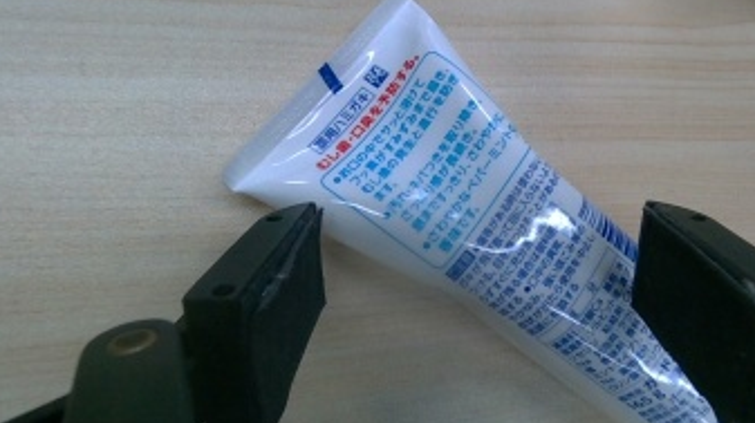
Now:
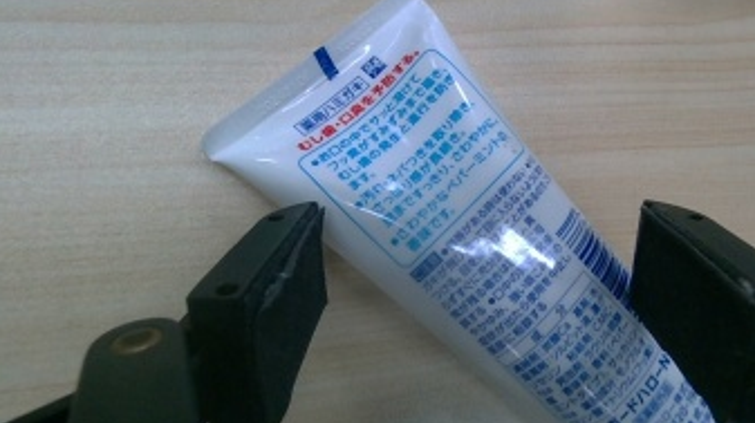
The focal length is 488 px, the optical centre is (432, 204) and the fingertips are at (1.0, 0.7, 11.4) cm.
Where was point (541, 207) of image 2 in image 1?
[559, 194]
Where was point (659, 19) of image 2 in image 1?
[668, 21]
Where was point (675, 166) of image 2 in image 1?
[682, 157]
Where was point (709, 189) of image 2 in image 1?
[712, 179]
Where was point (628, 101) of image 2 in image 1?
[640, 95]
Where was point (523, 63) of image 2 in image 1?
[547, 56]
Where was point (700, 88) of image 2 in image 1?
[704, 86]
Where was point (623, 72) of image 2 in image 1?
[636, 69]
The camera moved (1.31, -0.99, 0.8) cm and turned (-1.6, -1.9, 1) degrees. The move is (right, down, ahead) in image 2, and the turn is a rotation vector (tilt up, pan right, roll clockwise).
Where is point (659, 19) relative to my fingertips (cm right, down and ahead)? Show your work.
Match in image 1: (668, 21)
Lens distortion: small
Without the rotation = (668, 21) rotated by (1.6, 1.9, -1) degrees = (688, -2)
Parallax in x = 688 - 659 = 29 px
Pixels from centre = 688 - 432 = 256 px
Depth = (focal length × move right - pixels from centre × move ahead) / parallax = (488 × 1.31 - 256 × 0.8) / 29 = (639.28 - 204.8) / 29 = 434.48 / 29 = 15.0 cm
Right of the camera = (x - centre x) × depth / focal length = (659 - 432) × 15.0 / 488 = 7.0 cm
Down from the camera = (y - centre y) × depth / focal length = (19 - 204) × 15.0 / 488 = -5.7 cm
Offset = (right, down, depth) - fingertips = (7.0, -5.7, 15.0) - (1.0, 0.7, 11.4) = (6.0, -6.4, 3.6) cm
Between the fingers? no
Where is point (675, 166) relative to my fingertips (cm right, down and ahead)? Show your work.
Match in image 1: (682, 157)
Lens distortion: small
Without the rotation = (682, 157) rotated by (1.6, 1.9, -1) degrees = (703, 138)
Parallax in x = 703 - 675 = 28 px
Pixels from centre = 703 - 432 = 271 px
Depth = (focal length × move right - pixels from centre × move ahead) / parallax = (488 × 1.31 - 271 × 0.8) / 28 = (639.28 - 216.8) / 28 = 422.48 / 28 = 15.1 cm
Right of the camera = (x - centre x) × depth / focal length = (675 - 432) × 15.1 / 488 = 7.5 cm
Down from the camera = (y - centre y) × depth / focal length = (166 - 204) × 15.1 / 488 = -1.2 cm
Offset = (right, down, depth) - fingertips = (7.5, -1.2, 15.1) - (1.0, 0.7, 11.4) = (6.5, -1.9, 3.7) cm
Between the fingers? no
